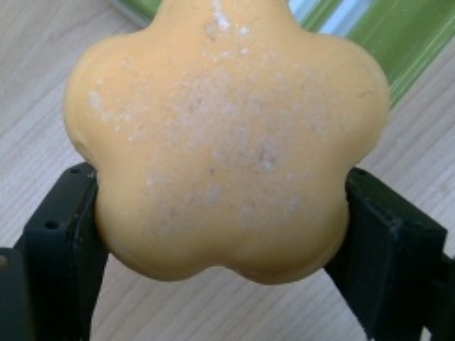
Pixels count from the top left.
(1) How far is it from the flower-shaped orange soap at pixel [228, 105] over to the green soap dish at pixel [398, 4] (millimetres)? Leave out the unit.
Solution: 113
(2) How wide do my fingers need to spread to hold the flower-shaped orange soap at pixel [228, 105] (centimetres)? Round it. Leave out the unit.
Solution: 6
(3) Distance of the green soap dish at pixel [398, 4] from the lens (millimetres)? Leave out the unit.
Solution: 144
